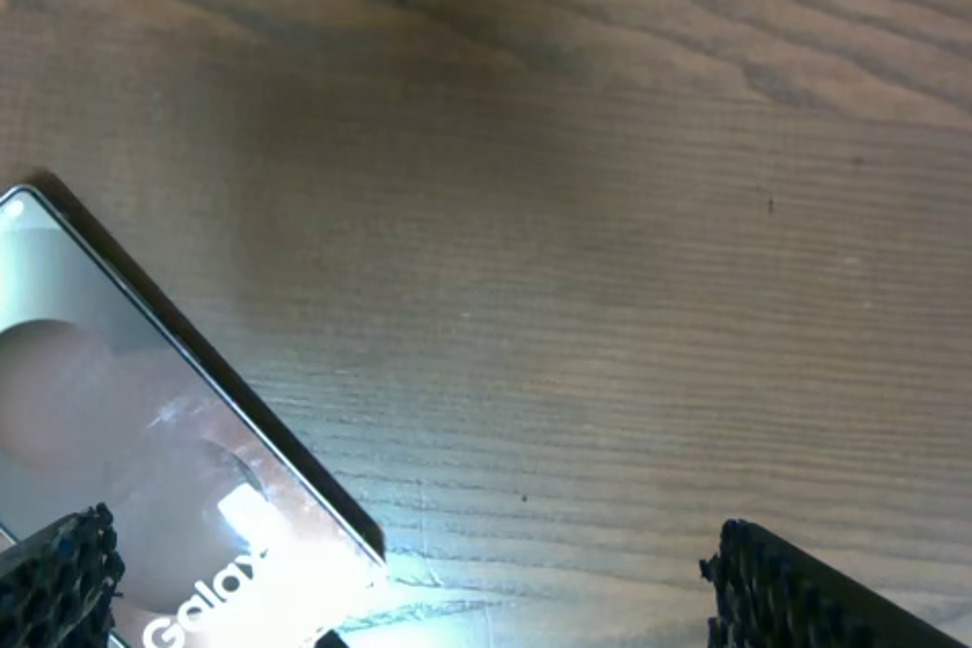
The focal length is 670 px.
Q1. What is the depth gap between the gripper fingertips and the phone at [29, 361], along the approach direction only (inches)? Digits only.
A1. 4.0

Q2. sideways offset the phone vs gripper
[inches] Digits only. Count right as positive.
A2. -4.7

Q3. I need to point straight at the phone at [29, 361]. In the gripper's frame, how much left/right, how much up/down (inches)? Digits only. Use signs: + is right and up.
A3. (-4.7, -1.0)

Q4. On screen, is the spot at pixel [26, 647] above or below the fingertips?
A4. below

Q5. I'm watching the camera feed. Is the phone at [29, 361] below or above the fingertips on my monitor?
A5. above

